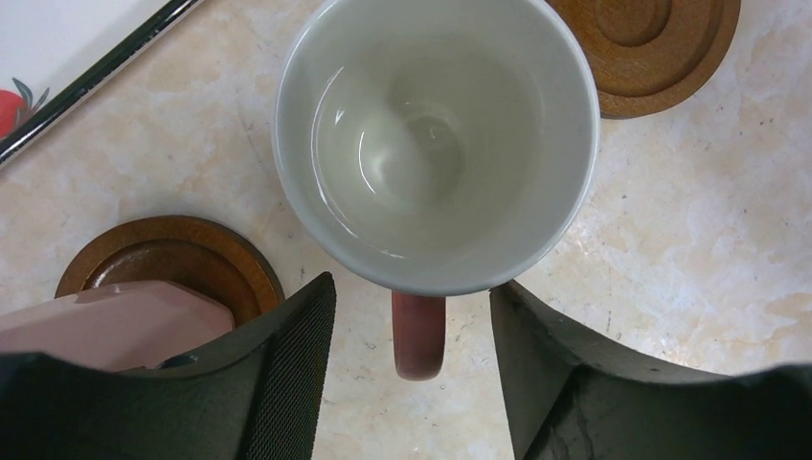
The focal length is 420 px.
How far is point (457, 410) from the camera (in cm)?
22.9
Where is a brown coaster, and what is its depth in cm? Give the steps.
Location: (181, 249)
Edges: (81, 249), (278, 282)
Size in the image = √((278 - 81)² + (282 - 249)²) = 200 px
Actual size ≈ 9.3 cm
Depth = focal length · actual size / size in the image = 420 · 9.3 / 200 = 19.5 cm
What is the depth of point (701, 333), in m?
0.23
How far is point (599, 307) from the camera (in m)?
0.23
